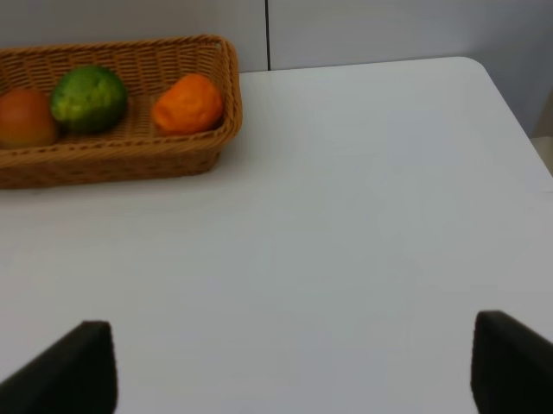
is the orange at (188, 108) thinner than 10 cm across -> Yes
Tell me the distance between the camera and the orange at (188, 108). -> 51.4 cm
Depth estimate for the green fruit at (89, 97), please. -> 55.2 cm
